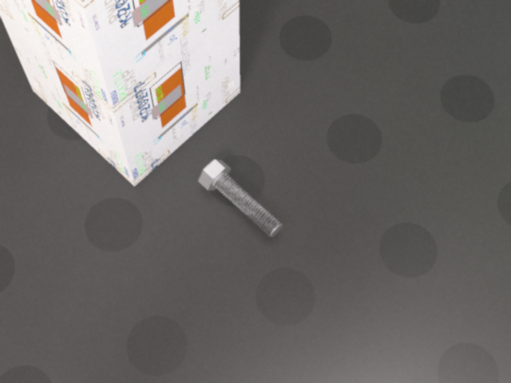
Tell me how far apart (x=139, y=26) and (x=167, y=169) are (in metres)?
0.108

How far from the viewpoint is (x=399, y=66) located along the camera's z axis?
430mm

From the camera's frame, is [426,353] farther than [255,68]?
No

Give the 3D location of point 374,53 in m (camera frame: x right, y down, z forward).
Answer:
(0.057, -0.066, 0.433)

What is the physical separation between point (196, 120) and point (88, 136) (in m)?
0.048

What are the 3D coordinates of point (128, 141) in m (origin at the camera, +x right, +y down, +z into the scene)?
(-0.051, -0.020, 0.367)

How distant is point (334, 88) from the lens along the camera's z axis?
1.394 feet

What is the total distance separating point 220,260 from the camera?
392mm

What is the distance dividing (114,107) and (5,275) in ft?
0.328

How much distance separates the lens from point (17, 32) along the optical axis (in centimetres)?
36.4

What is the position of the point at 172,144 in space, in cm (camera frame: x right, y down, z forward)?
(-3.7, -2.1, 40.3)

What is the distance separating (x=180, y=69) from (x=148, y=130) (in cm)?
3.2

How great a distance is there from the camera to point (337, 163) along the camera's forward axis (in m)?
0.410

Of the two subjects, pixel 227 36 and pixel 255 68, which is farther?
pixel 255 68

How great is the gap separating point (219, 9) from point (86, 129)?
0.087 m

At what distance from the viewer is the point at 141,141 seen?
0.377m

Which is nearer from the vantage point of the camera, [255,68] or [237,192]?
[237,192]

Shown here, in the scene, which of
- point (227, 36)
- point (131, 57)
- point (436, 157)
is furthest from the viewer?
point (436, 157)

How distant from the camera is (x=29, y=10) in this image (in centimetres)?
32.7

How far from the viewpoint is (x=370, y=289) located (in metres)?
0.387

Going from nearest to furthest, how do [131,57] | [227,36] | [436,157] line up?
[131,57] < [227,36] < [436,157]

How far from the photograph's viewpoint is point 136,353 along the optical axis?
1.232 feet

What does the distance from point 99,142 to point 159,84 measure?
0.055 meters
